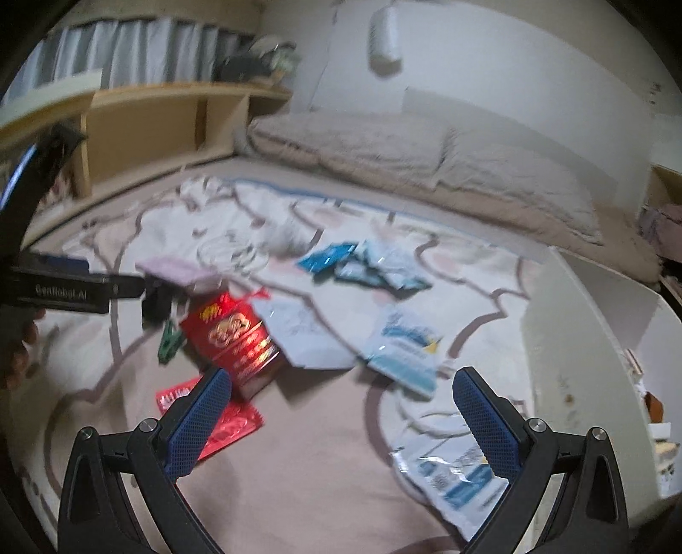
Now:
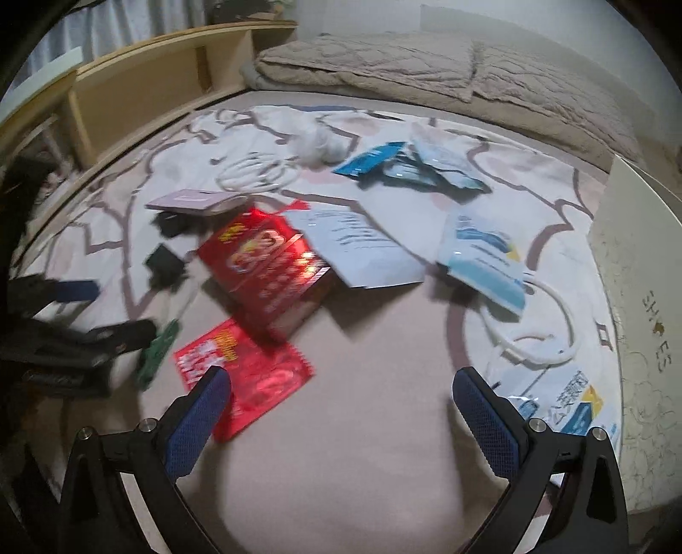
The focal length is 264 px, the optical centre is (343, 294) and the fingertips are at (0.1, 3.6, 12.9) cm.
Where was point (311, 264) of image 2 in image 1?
[268, 346]
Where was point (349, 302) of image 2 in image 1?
[293, 378]
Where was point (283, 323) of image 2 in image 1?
[245, 387]
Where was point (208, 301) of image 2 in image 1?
[186, 360]
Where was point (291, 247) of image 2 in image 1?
[255, 332]
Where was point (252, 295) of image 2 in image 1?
[226, 365]
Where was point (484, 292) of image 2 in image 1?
[398, 380]
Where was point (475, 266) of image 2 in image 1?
[391, 360]
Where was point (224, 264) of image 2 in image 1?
[204, 338]
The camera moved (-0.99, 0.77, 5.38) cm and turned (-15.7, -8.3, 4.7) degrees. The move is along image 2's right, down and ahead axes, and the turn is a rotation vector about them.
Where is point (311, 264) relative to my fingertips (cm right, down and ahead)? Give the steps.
In image 1: (268, 346)
Lens distortion: too large to triangulate
Estimated depth ≈ 14.0 cm
Right of the camera = (x - centre x) × depth / focal length = (311 - 343) × 14.0 / 264 = -1.7 cm
Down from the camera = (y - centre y) × depth / focal length = (264 - 294) × 14.0 / 264 = -1.6 cm
From the fingertips = (right, down, depth) - fingertips = (-1.7, -1.6, 14.0) - (0.1, 3.6, 12.9) = (-1.8, -5.2, 1.1) cm
Between the fingers? no
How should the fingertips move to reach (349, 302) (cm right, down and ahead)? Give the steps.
In image 1: (293, 378)
Lens distortion: too large to triangulate
Estimated depth ≈ 15.4 cm
Right of the camera = (x - centre x) × depth / focal length = (349 - 343) × 15.4 / 264 = 0.4 cm
Down from the camera = (y - centre y) × depth / focal length = (302 - 294) × 15.4 / 264 = 0.5 cm
From the fingertips = (right, down, depth) - fingertips = (0.4, 0.5, 15.4) - (0.1, 3.6, 12.9) = (0.3, -3.1, 2.5) cm
Between the fingers? no
